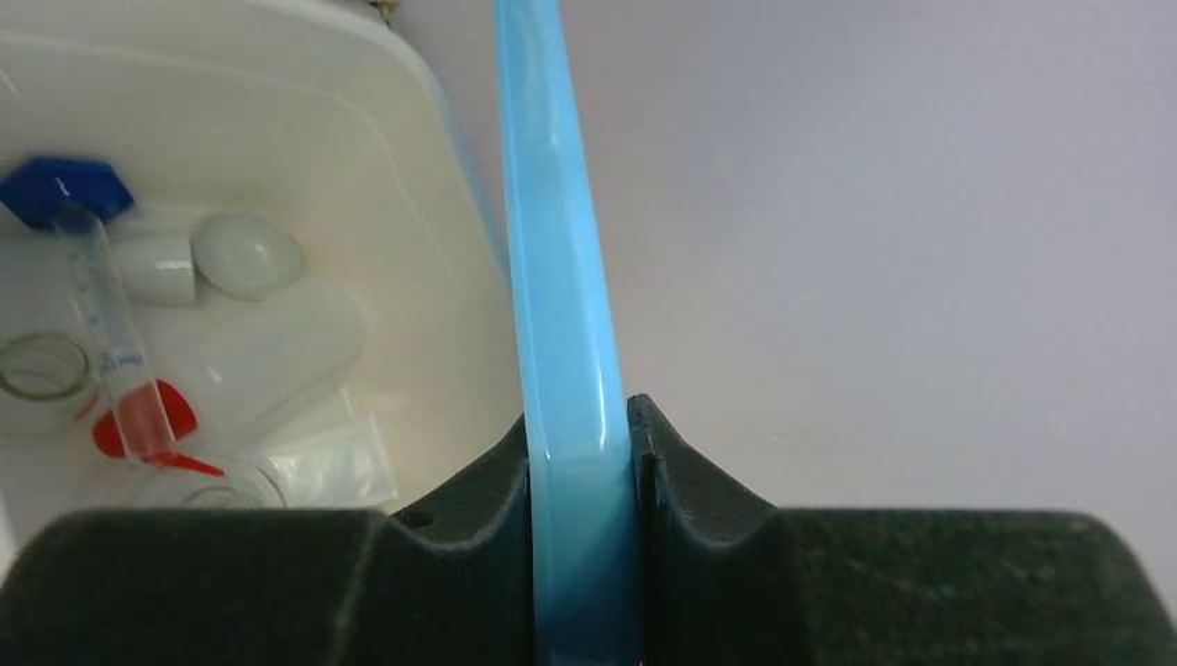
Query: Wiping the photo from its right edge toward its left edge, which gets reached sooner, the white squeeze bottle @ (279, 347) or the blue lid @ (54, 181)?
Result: The white squeeze bottle
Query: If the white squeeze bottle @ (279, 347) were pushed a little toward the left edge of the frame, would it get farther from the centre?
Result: Yes
